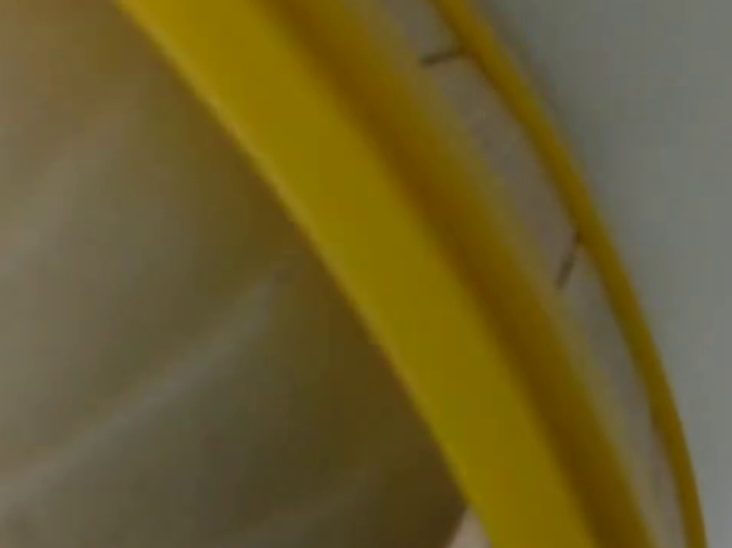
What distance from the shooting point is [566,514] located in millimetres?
67

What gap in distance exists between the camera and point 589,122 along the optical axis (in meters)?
0.15

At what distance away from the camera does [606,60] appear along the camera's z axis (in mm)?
148

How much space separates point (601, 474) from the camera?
2.70 inches

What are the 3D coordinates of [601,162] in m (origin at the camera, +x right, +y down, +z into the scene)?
(0.025, -0.012, 0.151)

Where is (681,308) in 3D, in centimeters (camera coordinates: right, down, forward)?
(3.5, 0.4, 15.5)

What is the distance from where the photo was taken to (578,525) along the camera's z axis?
67mm

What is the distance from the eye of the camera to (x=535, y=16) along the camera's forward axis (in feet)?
0.48

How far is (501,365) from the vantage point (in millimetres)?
66

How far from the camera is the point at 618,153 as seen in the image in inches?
5.92

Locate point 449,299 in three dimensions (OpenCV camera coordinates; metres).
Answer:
(0.004, 0.001, 0.066)

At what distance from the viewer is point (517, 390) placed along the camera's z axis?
67 mm
